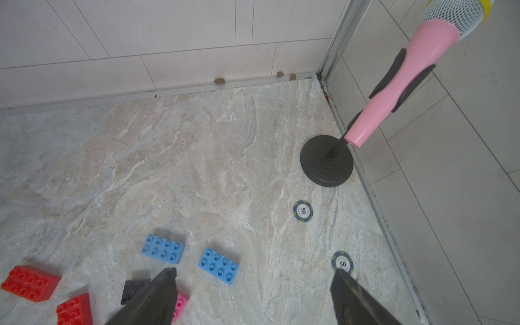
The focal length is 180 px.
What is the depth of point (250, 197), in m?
0.373
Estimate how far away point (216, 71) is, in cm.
46.9
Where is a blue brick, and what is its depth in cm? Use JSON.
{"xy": [214, 263], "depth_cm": 30.9}
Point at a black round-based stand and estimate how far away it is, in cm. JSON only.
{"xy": [325, 156], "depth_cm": 39.2}
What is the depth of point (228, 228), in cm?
34.9
